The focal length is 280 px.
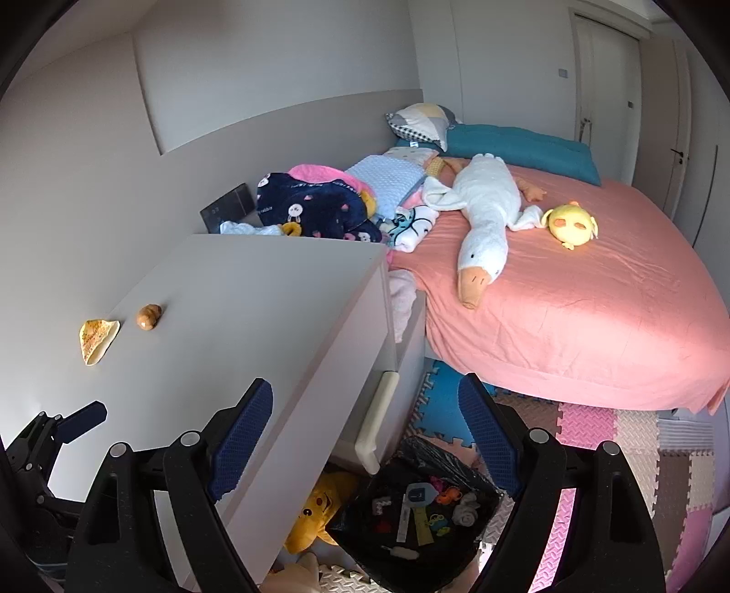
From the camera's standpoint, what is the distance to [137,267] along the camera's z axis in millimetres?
458

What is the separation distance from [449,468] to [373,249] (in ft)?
2.001

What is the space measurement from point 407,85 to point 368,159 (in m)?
1.401

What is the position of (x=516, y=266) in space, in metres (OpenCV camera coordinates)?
(0.448, -0.119, 0.740)

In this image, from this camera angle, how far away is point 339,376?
0.333m

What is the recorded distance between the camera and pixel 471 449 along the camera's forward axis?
82.3 centimetres

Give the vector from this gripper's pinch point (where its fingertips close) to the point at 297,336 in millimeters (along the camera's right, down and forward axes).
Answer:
(-74, -4, 165)

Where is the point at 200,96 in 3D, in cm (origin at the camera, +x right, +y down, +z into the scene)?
(-40.9, -52.4, 46.0)

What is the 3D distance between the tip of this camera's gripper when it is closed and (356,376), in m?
0.267

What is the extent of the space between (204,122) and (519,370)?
117.6 centimetres

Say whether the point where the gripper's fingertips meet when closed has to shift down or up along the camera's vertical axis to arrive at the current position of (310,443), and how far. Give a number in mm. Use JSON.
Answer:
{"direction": "down", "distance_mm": 118}

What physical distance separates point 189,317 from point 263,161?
604 millimetres

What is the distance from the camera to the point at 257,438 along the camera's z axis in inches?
3.76

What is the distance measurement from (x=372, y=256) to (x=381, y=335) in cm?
14.5

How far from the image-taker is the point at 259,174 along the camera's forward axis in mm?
736

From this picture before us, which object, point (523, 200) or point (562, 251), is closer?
point (562, 251)

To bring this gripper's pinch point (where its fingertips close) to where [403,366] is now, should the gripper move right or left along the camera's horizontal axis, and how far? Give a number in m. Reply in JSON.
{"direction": "right", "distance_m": 0.092}

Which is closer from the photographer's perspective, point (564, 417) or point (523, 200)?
point (564, 417)

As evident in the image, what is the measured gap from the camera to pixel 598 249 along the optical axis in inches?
29.98

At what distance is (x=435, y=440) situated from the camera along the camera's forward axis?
876mm

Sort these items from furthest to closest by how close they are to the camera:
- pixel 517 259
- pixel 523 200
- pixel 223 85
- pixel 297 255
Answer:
pixel 523 200 > pixel 517 259 > pixel 223 85 > pixel 297 255

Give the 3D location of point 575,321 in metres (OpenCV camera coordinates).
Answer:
(0.590, 0.041, 0.627)

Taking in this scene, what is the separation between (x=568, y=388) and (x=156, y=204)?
1.320 metres

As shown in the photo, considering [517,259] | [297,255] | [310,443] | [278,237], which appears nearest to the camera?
[310,443]

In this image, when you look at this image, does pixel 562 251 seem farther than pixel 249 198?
Yes

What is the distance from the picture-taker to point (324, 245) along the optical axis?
0.419 m

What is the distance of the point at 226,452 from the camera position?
0.231 feet
